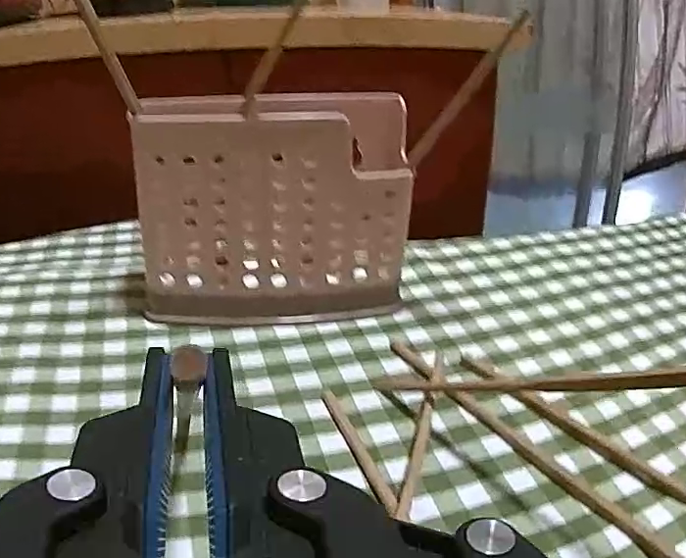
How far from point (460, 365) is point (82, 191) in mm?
531

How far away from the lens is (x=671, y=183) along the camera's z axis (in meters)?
2.141

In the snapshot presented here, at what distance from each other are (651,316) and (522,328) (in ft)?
0.403

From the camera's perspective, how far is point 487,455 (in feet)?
1.018

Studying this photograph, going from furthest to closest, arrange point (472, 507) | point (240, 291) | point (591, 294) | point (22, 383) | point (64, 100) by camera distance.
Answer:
point (64, 100)
point (591, 294)
point (240, 291)
point (22, 383)
point (472, 507)

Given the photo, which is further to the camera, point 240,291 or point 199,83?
point 199,83

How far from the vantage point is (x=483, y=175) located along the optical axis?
849 mm

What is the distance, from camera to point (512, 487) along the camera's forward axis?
29.0 cm

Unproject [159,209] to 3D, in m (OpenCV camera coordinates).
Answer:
(-0.117, -0.044, 0.371)

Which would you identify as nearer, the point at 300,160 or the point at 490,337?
the point at 300,160

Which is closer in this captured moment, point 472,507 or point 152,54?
point 472,507

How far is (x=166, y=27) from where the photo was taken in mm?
622

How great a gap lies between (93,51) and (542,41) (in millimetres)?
1443

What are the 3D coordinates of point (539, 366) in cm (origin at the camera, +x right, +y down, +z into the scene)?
(13.3, 5.9, 38.6)

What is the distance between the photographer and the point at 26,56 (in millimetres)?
589

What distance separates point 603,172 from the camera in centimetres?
178.9

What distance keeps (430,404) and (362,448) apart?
57 millimetres

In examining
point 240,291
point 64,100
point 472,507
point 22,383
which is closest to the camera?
point 472,507

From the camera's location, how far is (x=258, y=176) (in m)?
0.366

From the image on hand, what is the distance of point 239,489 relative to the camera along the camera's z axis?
79 millimetres

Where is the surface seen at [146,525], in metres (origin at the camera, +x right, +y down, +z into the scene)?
(-0.023, 0.032, 0.070)

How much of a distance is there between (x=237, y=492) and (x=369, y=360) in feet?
1.016

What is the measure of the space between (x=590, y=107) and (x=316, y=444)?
1.723m
